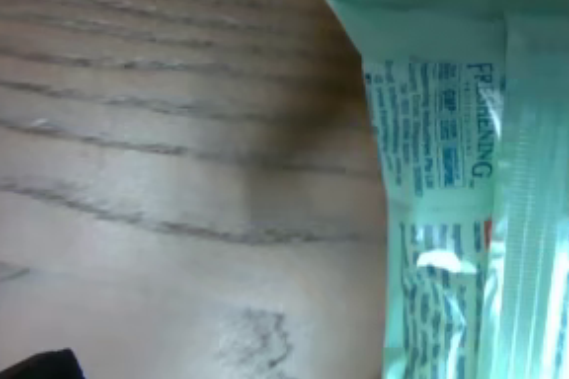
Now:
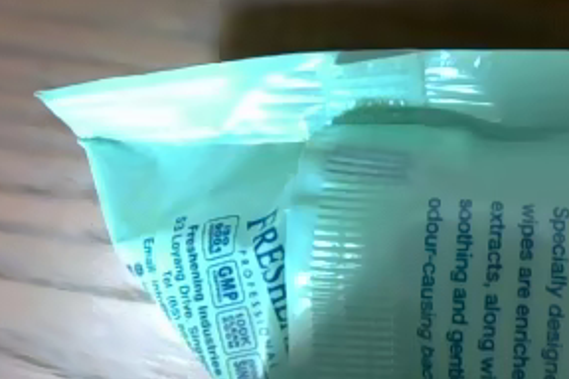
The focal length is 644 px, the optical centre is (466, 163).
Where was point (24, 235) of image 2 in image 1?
[70, 100]
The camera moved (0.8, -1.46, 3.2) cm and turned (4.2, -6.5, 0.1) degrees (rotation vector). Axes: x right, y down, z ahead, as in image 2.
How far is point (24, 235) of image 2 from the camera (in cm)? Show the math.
Match in image 1: (70, 100)
Lens distortion: small
With the camera's turn undone = (70, 100) rotated by (-4.2, 6.5, -0.1) degrees = (166, 150)
Shift in x = 166 - 24 = 142 px
Pixels from centre = 166 - 466 = -300 px
Depth = (focal length * move right - pixels from centre * move ahead) / shift = (644 * 0.8 - (-300) * 3.2) / 142 = (515.2 - (-960)) / 142 = 1475.2 / 142 = 10.4 cm
